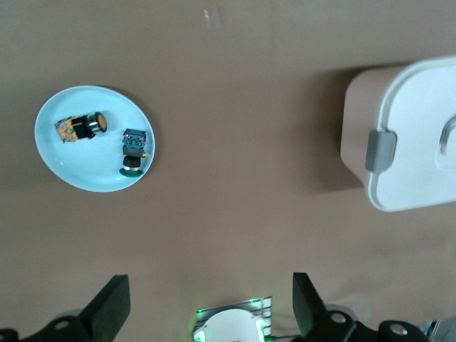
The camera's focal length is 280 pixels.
[request] Considering the gripper fingers open to 0.027 m, is the grey clip narrow enough to fit between them? Return JSON.
[reply] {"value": false}
[request] Which direction must the orange switch be moved, horizontally, to be centred in the photograph? Return JSON.
[reply] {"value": "right"}
[request] State whether the grey clip lies to the right or left of the orange switch as seen in the image. Return JSON.
[reply] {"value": "right"}
